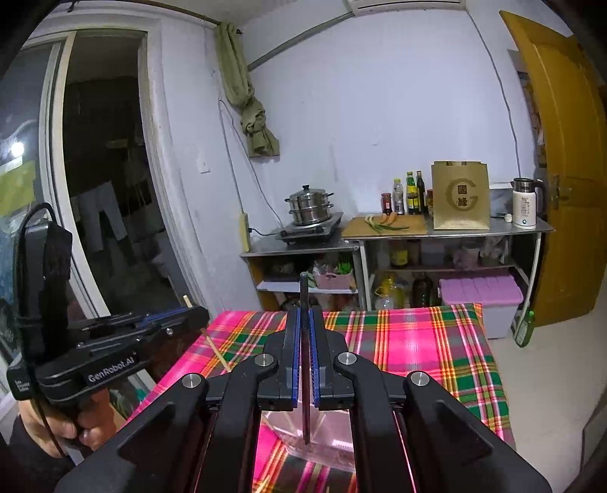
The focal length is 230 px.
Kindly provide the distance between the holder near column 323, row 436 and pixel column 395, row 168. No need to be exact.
57 inches.
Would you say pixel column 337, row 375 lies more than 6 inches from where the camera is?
Nope.
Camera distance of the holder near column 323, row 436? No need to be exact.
9 inches.
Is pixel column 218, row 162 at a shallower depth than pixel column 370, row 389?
Nope.
